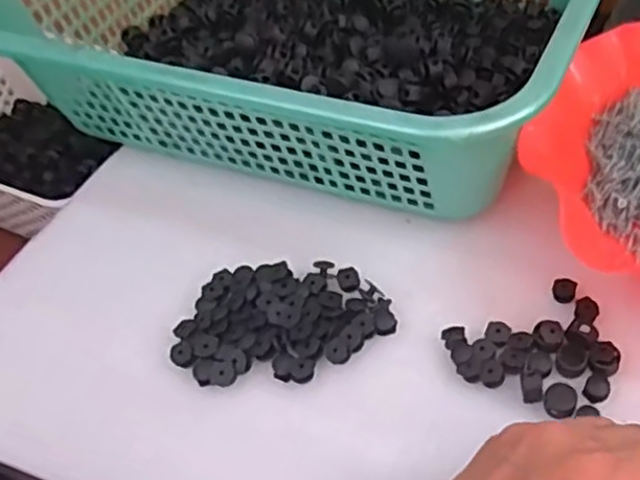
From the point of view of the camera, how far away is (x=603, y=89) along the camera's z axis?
1.477 ft

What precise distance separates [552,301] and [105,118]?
327mm

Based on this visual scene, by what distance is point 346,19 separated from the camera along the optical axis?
569mm

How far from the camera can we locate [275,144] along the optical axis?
457mm

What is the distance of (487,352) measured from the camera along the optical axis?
372mm

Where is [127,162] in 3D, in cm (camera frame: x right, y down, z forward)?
(-12.8, -5.1, 54.1)

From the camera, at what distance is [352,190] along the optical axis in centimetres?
46.0

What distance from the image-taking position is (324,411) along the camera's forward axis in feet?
1.261

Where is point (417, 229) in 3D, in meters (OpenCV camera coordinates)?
(0.063, -0.006, 0.450)

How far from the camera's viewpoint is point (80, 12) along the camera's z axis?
59.8cm

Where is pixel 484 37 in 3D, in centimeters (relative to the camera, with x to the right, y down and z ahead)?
(12.7, -15.2, 54.4)

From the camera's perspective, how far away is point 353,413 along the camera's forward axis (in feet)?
1.243

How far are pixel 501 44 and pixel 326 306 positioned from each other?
0.251m

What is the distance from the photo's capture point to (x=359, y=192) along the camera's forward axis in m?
0.457

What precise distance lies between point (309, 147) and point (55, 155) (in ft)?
1.676
